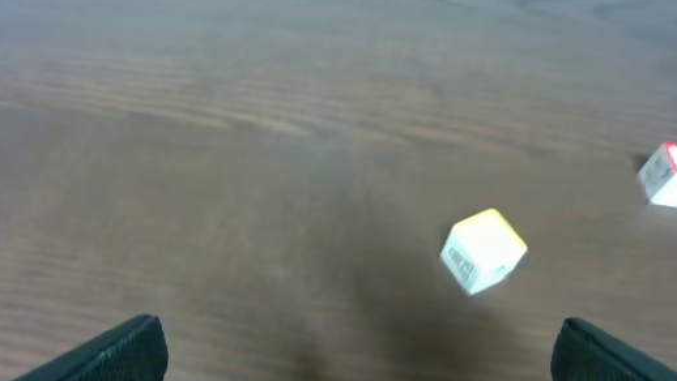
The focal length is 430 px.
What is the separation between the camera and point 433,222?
0.868ft

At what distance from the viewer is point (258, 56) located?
37.2 cm

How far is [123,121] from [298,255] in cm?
17.1

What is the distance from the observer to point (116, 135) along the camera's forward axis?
302 millimetres

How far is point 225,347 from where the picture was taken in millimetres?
211

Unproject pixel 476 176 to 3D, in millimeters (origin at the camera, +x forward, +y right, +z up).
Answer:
(291, 96, 10)

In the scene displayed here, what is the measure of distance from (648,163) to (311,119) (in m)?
0.244

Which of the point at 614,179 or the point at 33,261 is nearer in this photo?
the point at 33,261

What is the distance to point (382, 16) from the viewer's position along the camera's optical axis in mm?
428

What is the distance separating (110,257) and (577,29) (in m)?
0.472

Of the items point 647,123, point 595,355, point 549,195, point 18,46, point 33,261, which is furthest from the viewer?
point 18,46

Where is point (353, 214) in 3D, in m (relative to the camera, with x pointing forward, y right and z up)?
(0.266, 0.010, -0.015)

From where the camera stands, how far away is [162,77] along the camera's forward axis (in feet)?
1.137

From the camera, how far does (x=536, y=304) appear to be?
23.1 cm

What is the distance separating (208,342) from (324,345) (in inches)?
2.26

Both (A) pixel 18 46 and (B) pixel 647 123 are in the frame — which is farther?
(A) pixel 18 46

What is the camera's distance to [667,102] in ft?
1.174

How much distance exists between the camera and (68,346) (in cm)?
20.9

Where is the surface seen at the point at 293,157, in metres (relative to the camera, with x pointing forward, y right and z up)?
(0.296, -0.031, 0.023)

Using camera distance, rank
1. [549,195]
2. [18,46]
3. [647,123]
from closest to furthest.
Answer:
[549,195] < [647,123] < [18,46]

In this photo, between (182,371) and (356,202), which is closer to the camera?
(182,371)

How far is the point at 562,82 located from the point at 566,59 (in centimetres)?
4.3

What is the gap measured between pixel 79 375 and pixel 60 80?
34.2 cm
